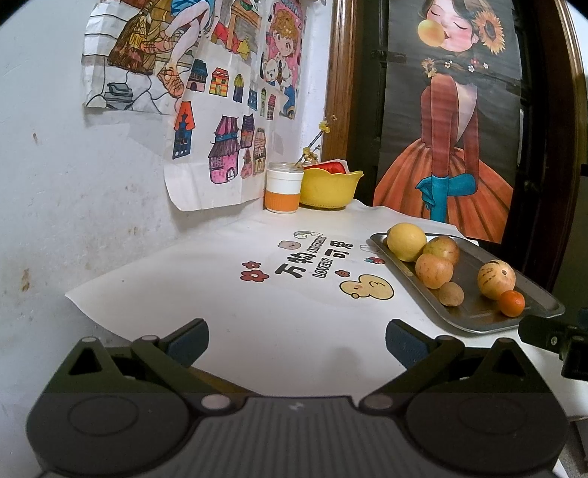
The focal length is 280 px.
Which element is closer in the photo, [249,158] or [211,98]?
[211,98]

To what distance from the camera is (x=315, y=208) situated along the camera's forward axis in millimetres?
715

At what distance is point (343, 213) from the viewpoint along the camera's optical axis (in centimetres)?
69.0

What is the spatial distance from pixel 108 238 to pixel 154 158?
0.113 meters

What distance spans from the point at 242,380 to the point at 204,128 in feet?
1.149

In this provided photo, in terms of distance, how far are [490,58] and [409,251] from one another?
1.080 metres

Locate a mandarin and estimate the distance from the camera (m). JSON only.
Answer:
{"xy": [511, 303], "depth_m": 0.225}

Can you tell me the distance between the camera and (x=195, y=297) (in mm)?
241

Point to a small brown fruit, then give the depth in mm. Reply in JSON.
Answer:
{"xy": [451, 294], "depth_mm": 257}

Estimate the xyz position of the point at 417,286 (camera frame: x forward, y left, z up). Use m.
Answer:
(0.285, -0.138, -0.052)

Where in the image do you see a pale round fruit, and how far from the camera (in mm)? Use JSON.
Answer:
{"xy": [495, 278], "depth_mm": 257}

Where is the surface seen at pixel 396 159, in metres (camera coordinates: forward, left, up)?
(0.983, -0.388, 0.307)

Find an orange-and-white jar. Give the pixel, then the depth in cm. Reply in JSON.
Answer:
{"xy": [282, 192], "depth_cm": 60.4}

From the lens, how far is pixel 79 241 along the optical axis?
8.43 inches

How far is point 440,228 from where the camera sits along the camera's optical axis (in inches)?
25.88

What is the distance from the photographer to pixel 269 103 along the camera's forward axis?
571 millimetres

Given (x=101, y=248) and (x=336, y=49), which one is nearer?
(x=101, y=248)

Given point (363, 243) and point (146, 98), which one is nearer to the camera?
point (146, 98)

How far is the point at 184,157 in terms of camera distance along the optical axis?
352mm

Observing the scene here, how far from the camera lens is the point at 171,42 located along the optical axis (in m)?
0.260

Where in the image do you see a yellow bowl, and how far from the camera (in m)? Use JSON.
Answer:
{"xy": [328, 189], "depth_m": 0.659}

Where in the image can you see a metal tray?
(541, 294)

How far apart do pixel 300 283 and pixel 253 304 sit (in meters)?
0.068
